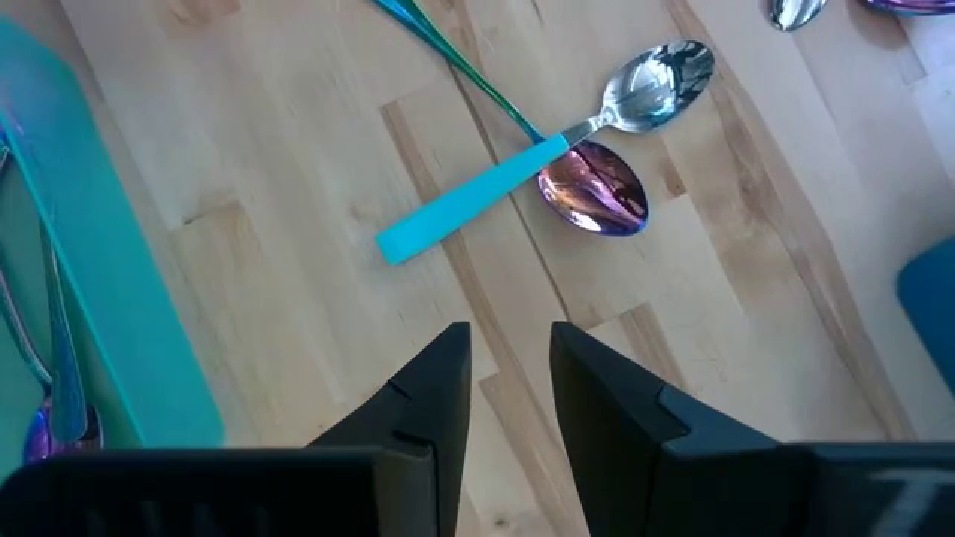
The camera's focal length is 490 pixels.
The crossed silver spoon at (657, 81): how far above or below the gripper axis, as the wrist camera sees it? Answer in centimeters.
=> up 5.8 cm
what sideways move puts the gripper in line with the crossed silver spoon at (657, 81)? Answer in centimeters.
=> right 8.4 cm
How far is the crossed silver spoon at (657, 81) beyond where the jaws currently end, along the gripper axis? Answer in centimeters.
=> roughly 17.7 cm
